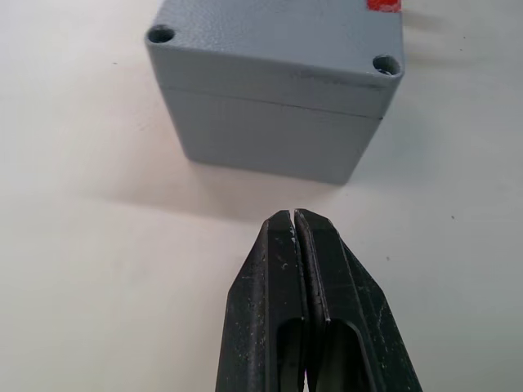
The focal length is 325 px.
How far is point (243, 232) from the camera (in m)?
0.13
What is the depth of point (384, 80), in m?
0.09
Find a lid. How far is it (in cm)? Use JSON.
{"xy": [278, 37], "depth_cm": 9.1}
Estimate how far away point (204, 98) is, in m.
0.10
